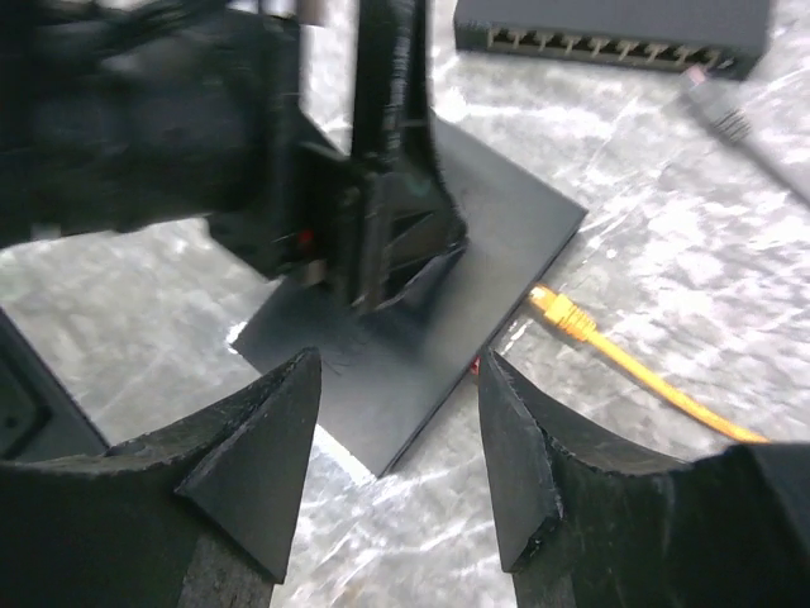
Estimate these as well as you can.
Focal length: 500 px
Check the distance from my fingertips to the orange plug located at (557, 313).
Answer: 0.11 meters
